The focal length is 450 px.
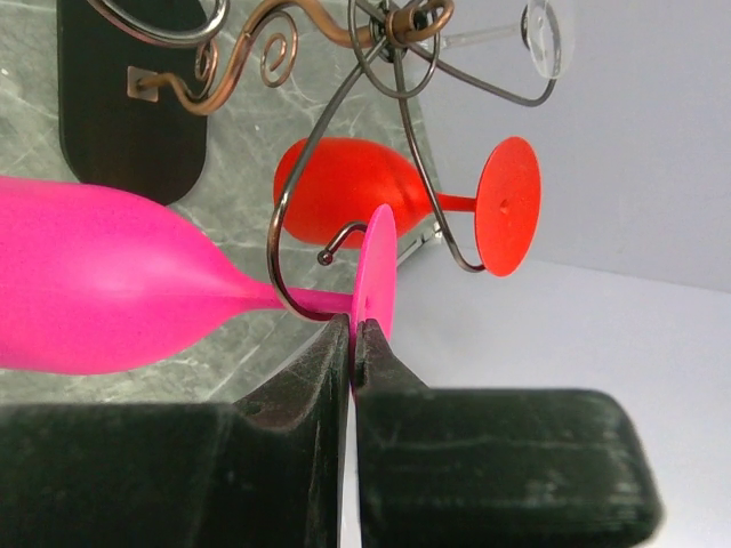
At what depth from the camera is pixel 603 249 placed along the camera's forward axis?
586 millimetres

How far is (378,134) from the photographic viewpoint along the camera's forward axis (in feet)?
2.056

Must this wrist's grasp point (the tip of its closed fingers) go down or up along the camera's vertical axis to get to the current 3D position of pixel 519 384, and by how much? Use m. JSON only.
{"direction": "down", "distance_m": 0.109}

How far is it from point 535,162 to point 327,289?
0.396 meters

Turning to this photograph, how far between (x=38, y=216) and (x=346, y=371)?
0.121 metres

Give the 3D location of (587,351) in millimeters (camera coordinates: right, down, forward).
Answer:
(241, 91, 503)

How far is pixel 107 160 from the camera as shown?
0.387 metres

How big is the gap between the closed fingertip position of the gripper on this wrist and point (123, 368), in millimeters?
91

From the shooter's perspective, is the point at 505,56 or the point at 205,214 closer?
the point at 205,214

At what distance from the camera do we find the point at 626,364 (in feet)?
1.550

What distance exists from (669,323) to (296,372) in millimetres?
535

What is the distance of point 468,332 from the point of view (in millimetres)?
586

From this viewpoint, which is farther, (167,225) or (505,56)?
(505,56)

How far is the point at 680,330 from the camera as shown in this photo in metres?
0.487

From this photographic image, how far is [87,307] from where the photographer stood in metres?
0.143

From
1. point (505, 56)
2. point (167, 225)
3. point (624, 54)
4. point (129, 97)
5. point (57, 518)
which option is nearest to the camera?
point (57, 518)

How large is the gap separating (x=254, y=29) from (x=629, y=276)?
21.00 inches

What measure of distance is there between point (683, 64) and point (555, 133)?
0.148 meters

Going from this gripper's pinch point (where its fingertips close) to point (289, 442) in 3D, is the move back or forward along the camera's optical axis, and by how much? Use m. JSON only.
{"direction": "back", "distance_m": 0.109}

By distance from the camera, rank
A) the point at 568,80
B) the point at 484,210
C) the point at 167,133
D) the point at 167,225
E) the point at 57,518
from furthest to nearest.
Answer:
the point at 568,80 > the point at 167,133 > the point at 484,210 > the point at 167,225 > the point at 57,518

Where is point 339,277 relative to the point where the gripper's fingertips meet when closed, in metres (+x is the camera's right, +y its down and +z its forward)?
(-0.044, -0.007, 0.474)

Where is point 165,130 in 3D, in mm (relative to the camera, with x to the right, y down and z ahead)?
(-194, -130, 413)

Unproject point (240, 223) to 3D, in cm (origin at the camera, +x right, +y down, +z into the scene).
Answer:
(-15.0, -5.3, 50.2)

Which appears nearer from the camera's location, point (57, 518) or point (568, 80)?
point (57, 518)

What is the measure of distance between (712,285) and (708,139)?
17.4 cm

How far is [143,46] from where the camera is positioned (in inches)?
15.29

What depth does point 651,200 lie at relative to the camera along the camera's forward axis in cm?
51.6
